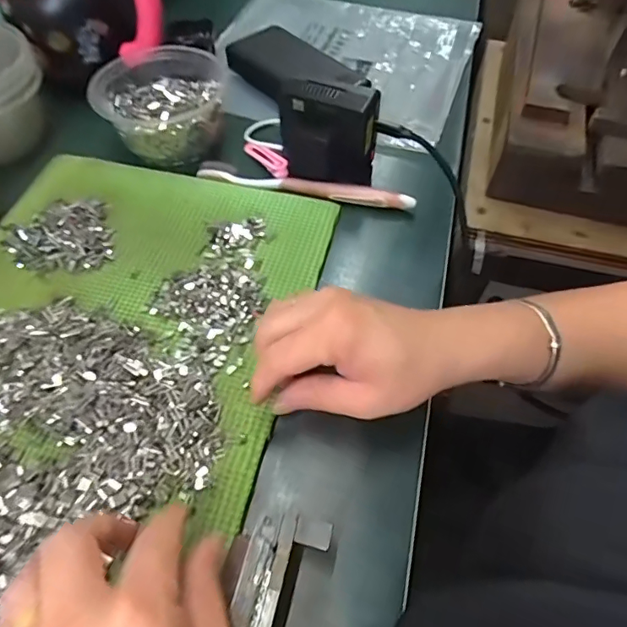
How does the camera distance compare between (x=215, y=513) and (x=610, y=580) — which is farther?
(x=215, y=513)

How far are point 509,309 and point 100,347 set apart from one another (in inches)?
10.00

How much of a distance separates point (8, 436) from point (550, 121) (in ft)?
1.47

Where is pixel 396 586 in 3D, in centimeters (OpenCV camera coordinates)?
(4.4, 14.3, 25.7)

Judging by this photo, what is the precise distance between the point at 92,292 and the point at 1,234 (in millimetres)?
105

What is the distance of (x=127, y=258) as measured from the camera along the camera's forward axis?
37.6cm

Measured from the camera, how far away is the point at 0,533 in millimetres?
256

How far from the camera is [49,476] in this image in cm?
27.4

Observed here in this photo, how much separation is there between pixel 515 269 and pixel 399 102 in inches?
8.13

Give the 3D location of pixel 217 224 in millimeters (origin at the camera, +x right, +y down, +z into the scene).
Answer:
(-76, -71, 390)

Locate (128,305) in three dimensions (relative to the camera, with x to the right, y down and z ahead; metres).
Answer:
(-0.131, -0.006, 0.347)

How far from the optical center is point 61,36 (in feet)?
1.49

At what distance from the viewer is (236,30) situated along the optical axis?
1.932 feet

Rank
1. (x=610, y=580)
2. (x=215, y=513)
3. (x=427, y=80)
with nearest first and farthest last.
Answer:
(x=610, y=580) < (x=215, y=513) < (x=427, y=80)

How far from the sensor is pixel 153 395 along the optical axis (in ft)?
0.97

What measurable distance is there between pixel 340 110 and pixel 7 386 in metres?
0.30

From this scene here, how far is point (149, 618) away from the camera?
6.50 inches

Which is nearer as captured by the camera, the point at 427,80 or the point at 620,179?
the point at 620,179

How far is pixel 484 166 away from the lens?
0.47 metres

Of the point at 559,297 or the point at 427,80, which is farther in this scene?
the point at 427,80

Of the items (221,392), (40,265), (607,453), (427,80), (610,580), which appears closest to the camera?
(610,580)

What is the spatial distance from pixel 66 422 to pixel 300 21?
0.54 m

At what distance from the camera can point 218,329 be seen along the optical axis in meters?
0.33
